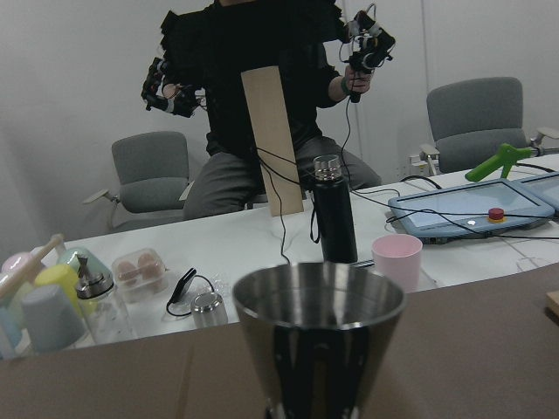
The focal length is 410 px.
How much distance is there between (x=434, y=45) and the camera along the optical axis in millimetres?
2252

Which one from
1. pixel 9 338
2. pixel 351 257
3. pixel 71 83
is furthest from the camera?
pixel 71 83

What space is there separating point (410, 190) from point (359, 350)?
0.996 m

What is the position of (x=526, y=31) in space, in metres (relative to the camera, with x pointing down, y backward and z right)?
(-1.000, -2.239, 1.366)

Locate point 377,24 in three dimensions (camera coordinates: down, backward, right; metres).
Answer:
(-0.470, -1.014, 0.244)

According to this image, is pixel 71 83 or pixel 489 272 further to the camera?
pixel 71 83

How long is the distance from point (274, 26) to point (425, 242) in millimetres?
599

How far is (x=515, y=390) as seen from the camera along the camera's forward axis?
37.4 cm

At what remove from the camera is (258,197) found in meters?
1.413

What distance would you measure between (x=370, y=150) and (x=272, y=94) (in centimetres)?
154.2

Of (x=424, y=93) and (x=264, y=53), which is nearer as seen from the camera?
(x=264, y=53)

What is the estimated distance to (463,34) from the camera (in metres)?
2.237

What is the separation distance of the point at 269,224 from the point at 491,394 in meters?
0.763

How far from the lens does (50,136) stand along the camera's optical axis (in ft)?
7.348

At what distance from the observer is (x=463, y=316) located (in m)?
0.478

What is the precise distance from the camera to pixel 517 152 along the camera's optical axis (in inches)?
38.61

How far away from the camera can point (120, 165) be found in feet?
7.231

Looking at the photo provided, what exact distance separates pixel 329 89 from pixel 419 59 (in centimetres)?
111.8

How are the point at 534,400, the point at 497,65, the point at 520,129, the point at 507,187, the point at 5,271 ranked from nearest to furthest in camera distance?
the point at 534,400
the point at 5,271
the point at 507,187
the point at 520,129
the point at 497,65

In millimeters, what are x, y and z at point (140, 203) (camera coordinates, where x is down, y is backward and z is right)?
(-44, -2205, -758)

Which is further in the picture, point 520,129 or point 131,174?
point 131,174

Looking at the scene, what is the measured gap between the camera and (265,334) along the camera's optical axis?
0.194m

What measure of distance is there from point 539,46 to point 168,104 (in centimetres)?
219.2
